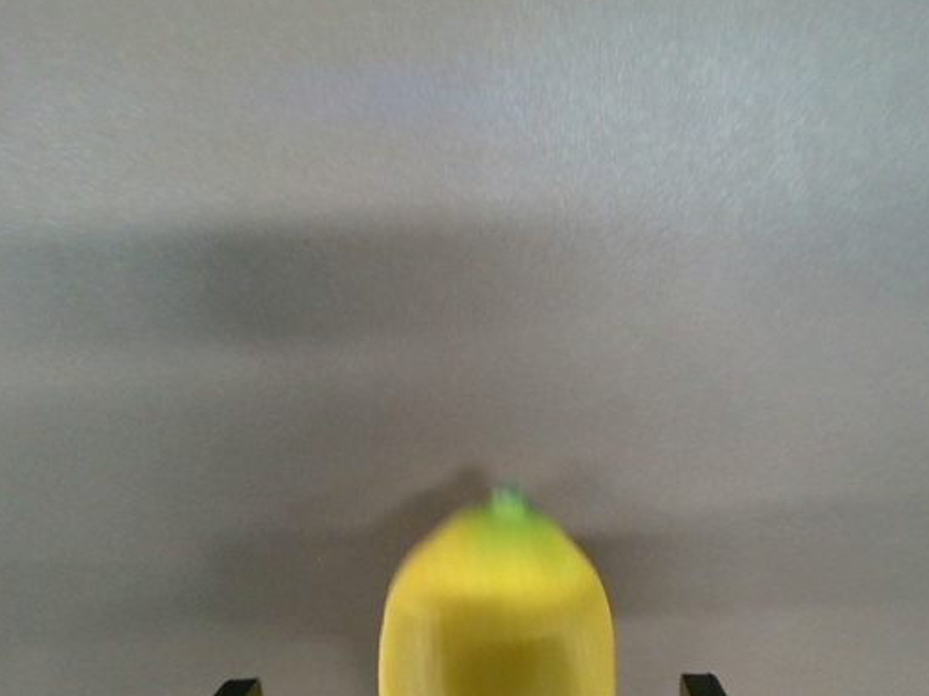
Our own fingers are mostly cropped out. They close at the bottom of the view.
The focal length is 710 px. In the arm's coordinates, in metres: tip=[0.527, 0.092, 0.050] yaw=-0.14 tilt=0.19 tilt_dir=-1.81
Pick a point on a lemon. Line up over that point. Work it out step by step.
Lemon: pixel (496, 658)
Where the gripper would land: (473, 685)
Offset right in the image ≈ 0.006 m
Offset up in the image ≈ 0.012 m
Image right, in the arm's axes = (cos(yaw), sin(yaw)) = (cos(-0.14), sin(-0.14)) = (0.990, -0.140)
Image up, in the arm's axes = (-sin(yaw), cos(yaw)) = (0.140, 0.990)
Move = offset right * image right + offset up * image up = 0.006 * (0.990, -0.140) + 0.012 * (0.140, 0.990) = (0.008, 0.011) m
Target = tip + move = (0.527, 0.092) + (0.008, 0.011) = (0.535, 0.103) m
Distance to move = sqrt(0.008^2 + 0.011^2) = 0.014 m
Lined up to begin with (within 0.02 m)? 0.014 < 0.02, so yes
